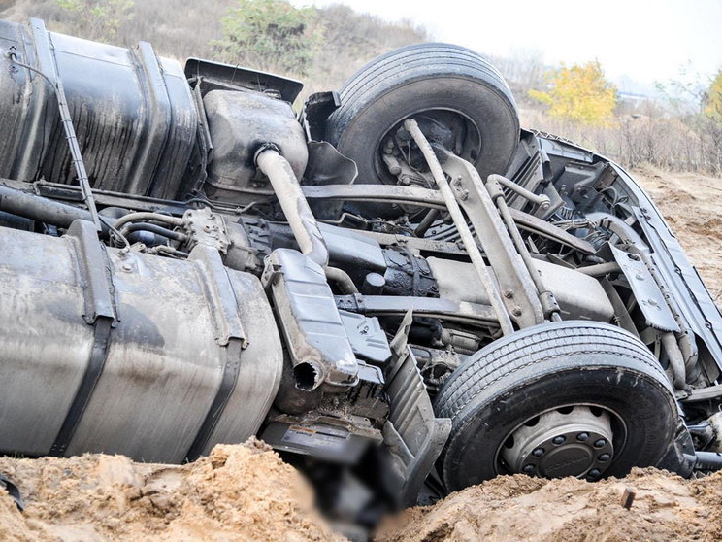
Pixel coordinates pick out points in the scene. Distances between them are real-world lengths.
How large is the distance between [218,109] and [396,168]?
1408mm

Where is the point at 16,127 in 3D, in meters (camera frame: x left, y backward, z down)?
(1.67, -4.30, -0.69)

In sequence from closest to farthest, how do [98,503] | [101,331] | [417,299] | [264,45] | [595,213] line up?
[98,503], [101,331], [417,299], [595,213], [264,45]

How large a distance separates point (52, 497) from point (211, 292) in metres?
1.15

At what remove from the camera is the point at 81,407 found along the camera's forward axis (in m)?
3.17

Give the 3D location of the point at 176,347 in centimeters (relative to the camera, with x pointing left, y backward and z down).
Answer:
(69, -329, 28)

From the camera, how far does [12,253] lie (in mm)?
3276

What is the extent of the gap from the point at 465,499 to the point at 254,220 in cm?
200

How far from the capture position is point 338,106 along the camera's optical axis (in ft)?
18.7

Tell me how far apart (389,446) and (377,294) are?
1.18 metres

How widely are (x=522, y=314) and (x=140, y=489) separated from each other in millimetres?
2409

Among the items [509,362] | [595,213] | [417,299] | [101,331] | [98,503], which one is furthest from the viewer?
[595,213]

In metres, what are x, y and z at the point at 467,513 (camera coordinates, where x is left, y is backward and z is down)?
(-0.41, -3.41, 0.93)

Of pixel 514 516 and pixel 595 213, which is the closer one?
pixel 514 516

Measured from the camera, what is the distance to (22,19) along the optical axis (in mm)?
14548

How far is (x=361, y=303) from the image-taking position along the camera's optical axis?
14.3 ft

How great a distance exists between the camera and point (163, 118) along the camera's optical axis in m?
4.65

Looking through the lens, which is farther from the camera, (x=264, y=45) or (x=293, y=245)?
(x=264, y=45)

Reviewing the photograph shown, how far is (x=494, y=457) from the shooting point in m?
4.01

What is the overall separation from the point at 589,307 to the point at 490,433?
1.57m

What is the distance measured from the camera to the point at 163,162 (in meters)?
4.76

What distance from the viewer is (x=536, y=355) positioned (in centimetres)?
394

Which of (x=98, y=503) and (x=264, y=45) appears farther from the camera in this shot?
(x=264, y=45)
